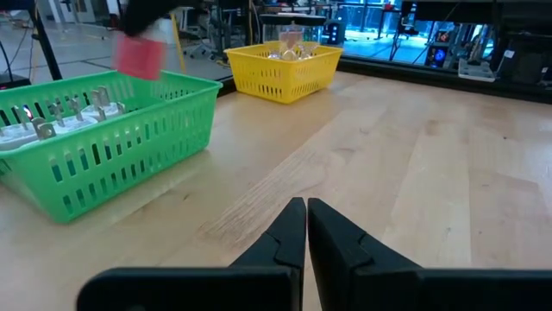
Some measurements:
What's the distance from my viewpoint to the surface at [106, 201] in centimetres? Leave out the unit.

18

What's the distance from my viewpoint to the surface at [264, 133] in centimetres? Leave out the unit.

29

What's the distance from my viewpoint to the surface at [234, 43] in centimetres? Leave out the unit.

392

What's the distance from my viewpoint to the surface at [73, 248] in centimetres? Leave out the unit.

15

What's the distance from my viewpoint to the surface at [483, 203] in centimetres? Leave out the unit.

20

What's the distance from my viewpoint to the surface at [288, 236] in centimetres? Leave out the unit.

7

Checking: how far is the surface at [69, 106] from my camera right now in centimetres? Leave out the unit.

23

